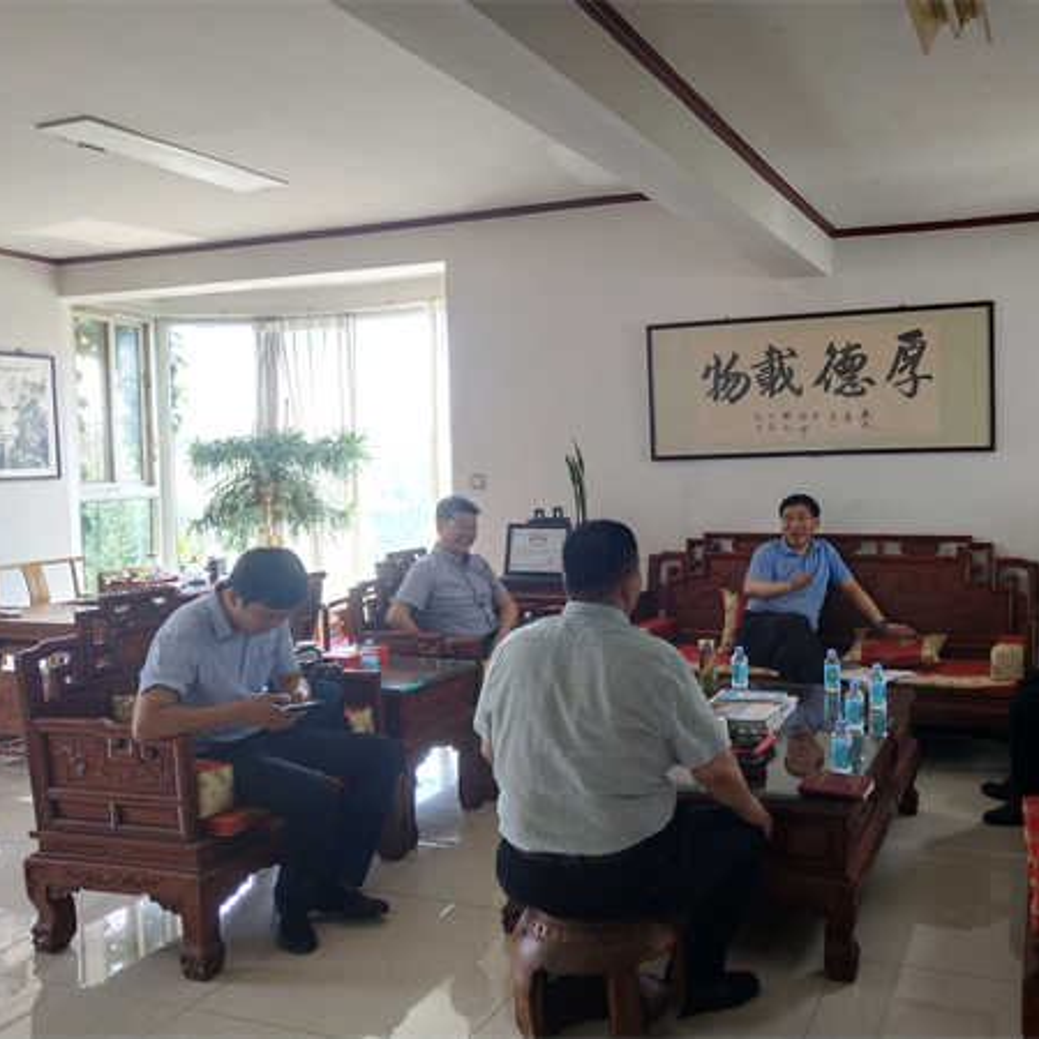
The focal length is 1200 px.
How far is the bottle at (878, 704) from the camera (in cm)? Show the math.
Opposite edges: (876, 663), (878, 737)
True span ~ 29.4 cm
Span in the image = sqrt((878 - 876)**2 + (737 - 663)**2) = 74 px
Distance = focal length * true span / span in the image = 1200 * 29.4 / 74 = 476.8 cm
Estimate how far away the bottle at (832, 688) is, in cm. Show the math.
Opposite edges: (832, 648), (832, 727)
True span ~ 33.3 cm
Span in the image = 727 - 648 = 79 px
Distance = focal length * true span / span in the image = 1200 * 33.3 / 79 = 505.8 cm
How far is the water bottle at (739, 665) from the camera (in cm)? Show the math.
Opposite edges: (739, 646), (740, 690)
True span ~ 17.4 cm
Span in the image = sqrt((740 - 739)**2 + (690 - 646)**2) = 44 px
Distance = focal length * true span / span in the image = 1200 * 17.4 / 44 = 474.5 cm
